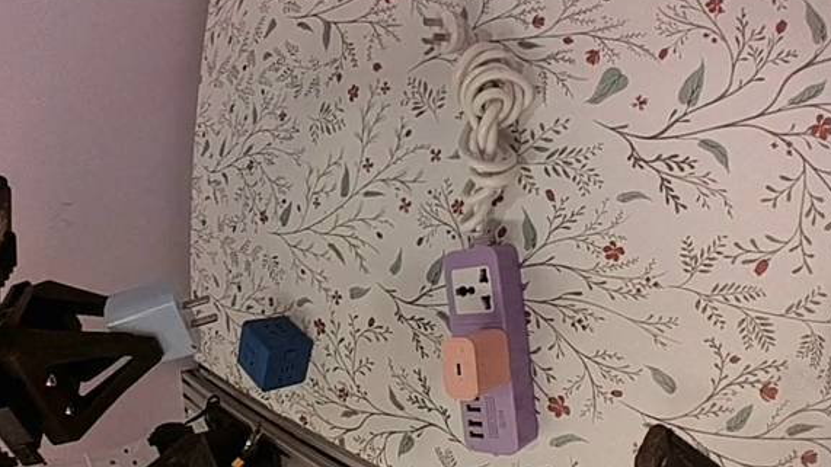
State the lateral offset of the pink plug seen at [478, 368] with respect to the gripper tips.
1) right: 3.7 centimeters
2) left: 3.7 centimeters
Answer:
1) right: 3.7 centimeters
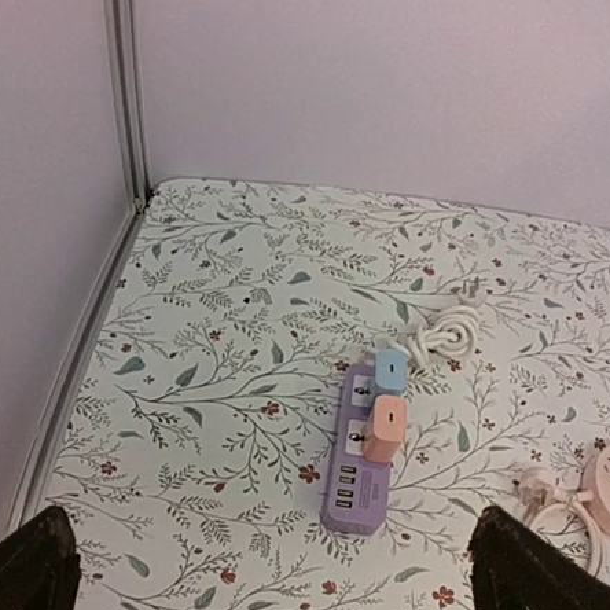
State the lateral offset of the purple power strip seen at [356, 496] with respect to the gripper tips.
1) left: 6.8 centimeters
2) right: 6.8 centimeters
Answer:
2) right: 6.8 centimeters
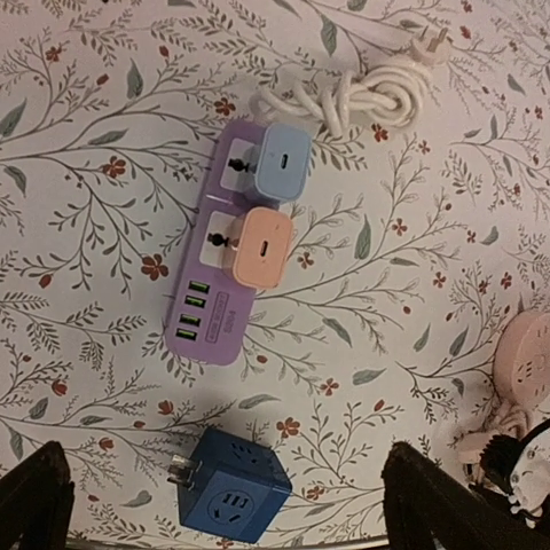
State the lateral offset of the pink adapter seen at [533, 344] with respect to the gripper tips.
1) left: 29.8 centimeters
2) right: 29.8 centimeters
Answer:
2) right: 29.8 centimeters
